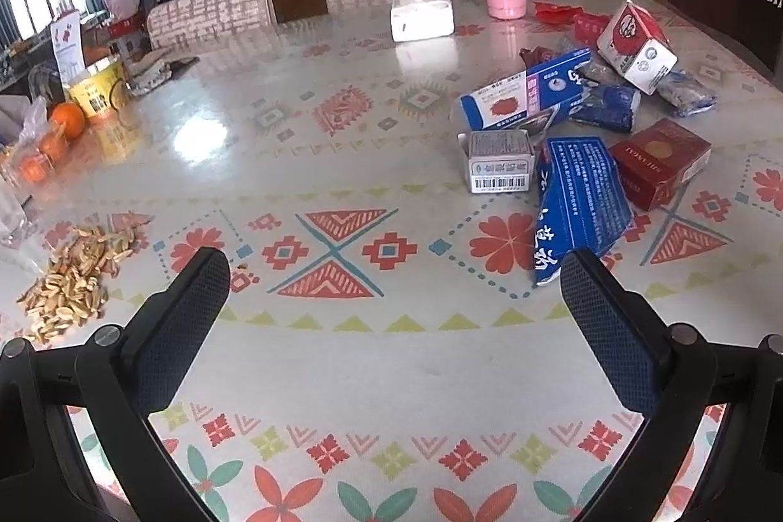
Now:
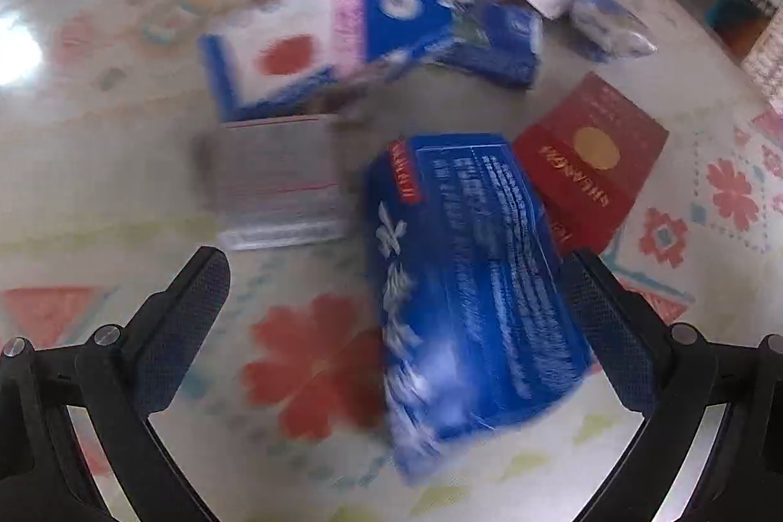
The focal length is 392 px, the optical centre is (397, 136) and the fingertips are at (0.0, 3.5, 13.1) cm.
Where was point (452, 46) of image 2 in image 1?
[585, 108]
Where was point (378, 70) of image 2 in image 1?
[546, 114]
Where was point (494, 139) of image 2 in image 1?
[593, 138]
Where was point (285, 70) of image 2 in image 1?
[503, 113]
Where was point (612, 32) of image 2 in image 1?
[677, 93]
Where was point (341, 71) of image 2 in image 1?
[529, 113]
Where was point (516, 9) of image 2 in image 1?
[624, 89]
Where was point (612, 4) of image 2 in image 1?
[683, 78]
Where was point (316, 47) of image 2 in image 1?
[517, 103]
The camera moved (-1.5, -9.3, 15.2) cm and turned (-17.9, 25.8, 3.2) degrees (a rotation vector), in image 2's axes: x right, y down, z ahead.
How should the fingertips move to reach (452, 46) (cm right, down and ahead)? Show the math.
In image 1: (585, 108)
Lens distortion: significant, but it mostly cancels in the depth
Corrected for the turn = (585, 108) rotated by (17.9, -25.8, -3.2) degrees = (396, -20)
Shift in y = -20 − 46 = -66 px
Pixels from centre = -20 − 136 = -156 px
Depth = (focal length × move down − pixels from centre × move ahead) / shift = (392 × (-9.3) − (-156) × 15.2) / (-66) = (-3645.6 − (-2371.2)) / (-66) = -1274.4 / (-66) = 19.3 cm
Right of the camera ≈ 2.8 cm
Down from the camera ≈ -4.6 cm
From the fingertips = (right, down, depth) − fingertips = (2.8, -4.6, 19.3) − (0.0, 3.5, 13.1) = (2.8, -8.1, 6.2) cm
Between the fingers? no
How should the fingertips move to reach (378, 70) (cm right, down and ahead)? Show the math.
In image 1: (546, 114)
Lens distortion: small
Corrected for the turn = (546, 114) rotated by (17.9, -25.8, -3.2) degrees = (360, -15)
Shift in y = -15 − 70 = -85 px
Pixels from centre = -15 − 136 = -151 px
Depth = (focal length × move down − pixels from centre × move ahead) / shift = (392 × (-9.3) − (-151) × 15.2) / (-85) = (-3645.6 − (-2295.2)) / (-85) = -1350.4 / (-85) = 15.9 cm
Right of the camera = (x − centre x) × depth / focal length = (378 − 397) × 15.9 / 392 = -0.8 cm
Down from the camera = (y − centre y) × depth / focal length = (70 − 136) × 15.9 / 392 = -2.7 cm
From the fingertips = (right, down, depth) − fingertips = (-0.8, -2.7, 15.9) − (0.0, 3.5, 13.1) = (-0.8, -6.2, 2.8) cm
Between the fingers? no
